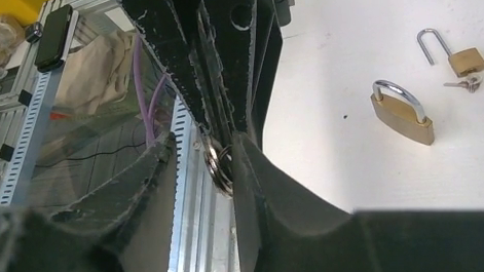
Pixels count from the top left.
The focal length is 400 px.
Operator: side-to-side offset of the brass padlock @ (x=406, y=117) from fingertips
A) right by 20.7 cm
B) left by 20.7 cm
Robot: A
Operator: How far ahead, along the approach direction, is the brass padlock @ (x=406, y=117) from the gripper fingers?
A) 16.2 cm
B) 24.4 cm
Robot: A
